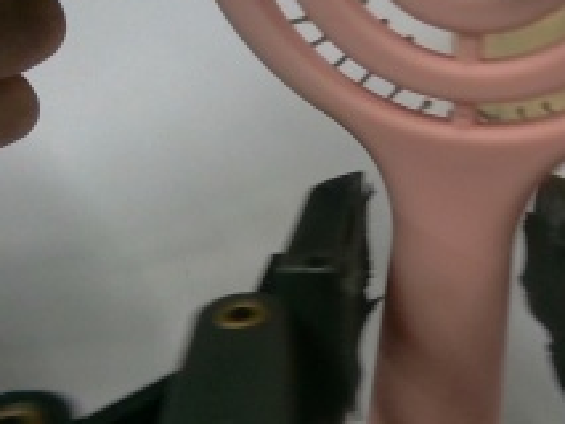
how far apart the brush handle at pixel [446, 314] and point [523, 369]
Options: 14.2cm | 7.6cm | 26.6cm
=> 14.2cm
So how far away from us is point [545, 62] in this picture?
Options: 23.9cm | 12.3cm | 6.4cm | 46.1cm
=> 6.4cm
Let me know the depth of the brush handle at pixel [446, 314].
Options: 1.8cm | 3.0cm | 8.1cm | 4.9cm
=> 8.1cm
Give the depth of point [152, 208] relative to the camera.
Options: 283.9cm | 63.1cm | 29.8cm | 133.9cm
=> 29.8cm
